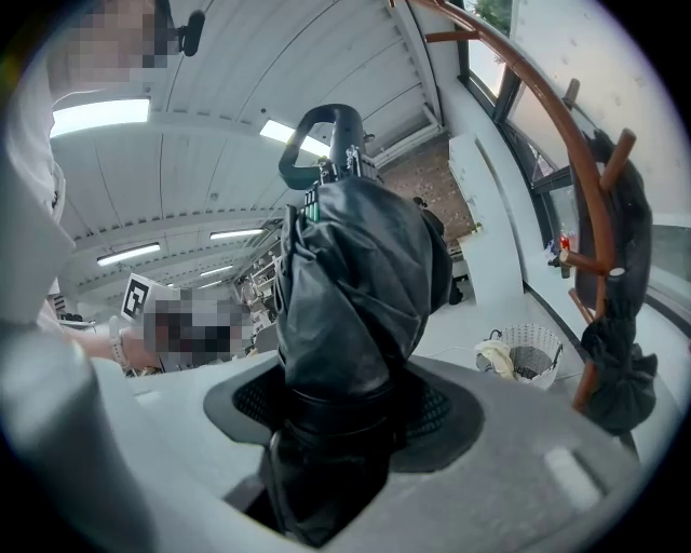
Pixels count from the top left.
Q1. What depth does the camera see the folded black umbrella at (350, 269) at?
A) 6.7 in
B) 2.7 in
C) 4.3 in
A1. B

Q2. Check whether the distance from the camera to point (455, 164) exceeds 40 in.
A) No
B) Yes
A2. B

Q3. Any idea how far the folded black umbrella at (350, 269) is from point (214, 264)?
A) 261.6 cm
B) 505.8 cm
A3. B

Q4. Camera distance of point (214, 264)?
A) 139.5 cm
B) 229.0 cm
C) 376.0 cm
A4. C

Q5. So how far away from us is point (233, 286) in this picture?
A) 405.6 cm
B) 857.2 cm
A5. A

